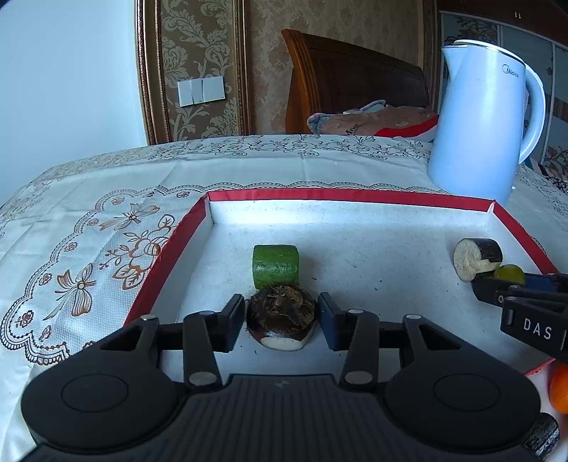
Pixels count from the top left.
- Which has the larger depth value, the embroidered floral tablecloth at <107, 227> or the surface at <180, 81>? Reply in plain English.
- The surface at <180, 81> is further.
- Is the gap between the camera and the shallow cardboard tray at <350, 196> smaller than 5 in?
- no
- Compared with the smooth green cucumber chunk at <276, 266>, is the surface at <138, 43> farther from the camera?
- yes
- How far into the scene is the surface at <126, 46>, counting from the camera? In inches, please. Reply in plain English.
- 21.9 in or so.
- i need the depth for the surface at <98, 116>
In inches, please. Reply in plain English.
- Approximately 25.1 in.
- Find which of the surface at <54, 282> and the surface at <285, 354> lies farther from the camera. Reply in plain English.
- The farther one is the surface at <54, 282>.
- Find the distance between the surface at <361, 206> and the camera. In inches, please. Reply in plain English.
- The depth is 9.6 in.
